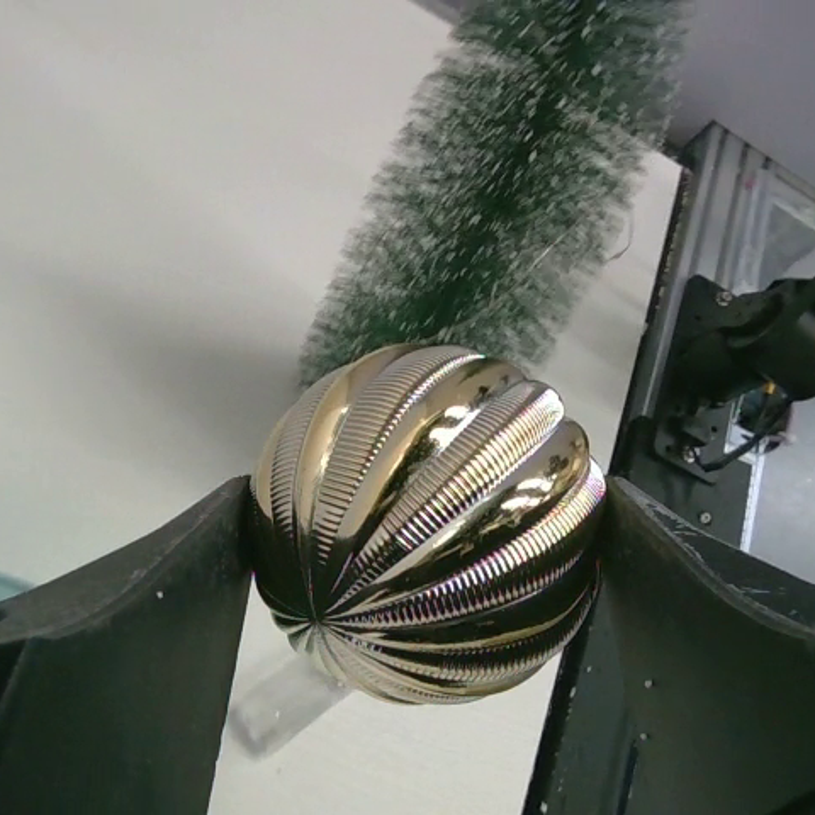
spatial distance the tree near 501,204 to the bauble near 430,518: 18 cm
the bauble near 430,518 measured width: 6 cm
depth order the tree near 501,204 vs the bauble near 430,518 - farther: the tree
